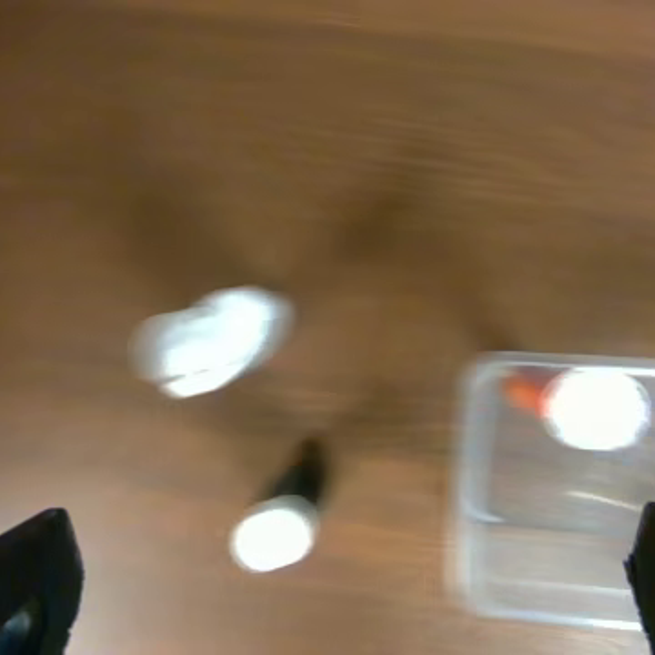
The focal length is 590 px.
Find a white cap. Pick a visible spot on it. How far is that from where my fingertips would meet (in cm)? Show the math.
Where the fingertips would meet: at (356, 538), depth ≈ 9.5 cm
White cap: at (273, 535), depth ≈ 28.3 cm
Ahead = object depth - fingertip depth = 28.3 - 9.5 = 18.8 cm
Right of the fingertips ≈ -4.2 cm
Down from the fingertips ≈ 6.5 cm
Distance = √(ahead² + right² + down²) = √(18.8² + (-4.2)² + 6.5²) = 20.3 cm
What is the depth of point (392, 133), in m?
0.388
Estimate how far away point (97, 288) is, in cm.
39.7
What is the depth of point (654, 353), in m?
0.384
